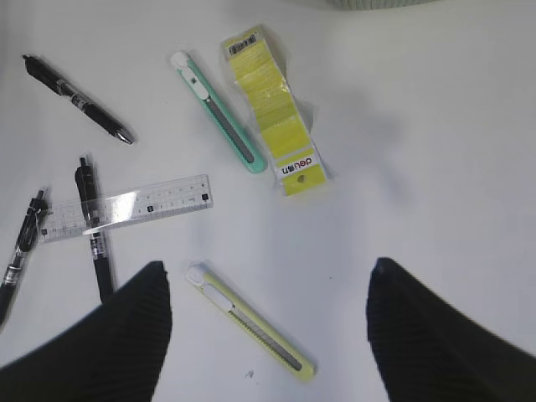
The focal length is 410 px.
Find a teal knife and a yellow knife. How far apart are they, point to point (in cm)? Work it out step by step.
Teal knife: pixel (216, 113), depth ~ 35.0 cm
Yellow knife: pixel (251, 322), depth ~ 33.2 cm
Offset in the image plane ~ 17.4 cm
Depth offset = 35.0 - 33.2 = 1.8 cm
Straight-line distance = sqrt(offset in the image plane**2 + depth offset**2) = sqrt(17.4**2 + 1.8**2) = 17.5 cm
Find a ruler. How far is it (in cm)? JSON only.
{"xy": [125, 206], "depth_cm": 36.8}
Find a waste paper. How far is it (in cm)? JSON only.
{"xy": [272, 113], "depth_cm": 33.9}
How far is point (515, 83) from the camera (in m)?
0.307
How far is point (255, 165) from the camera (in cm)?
34.1
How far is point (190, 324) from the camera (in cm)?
35.1
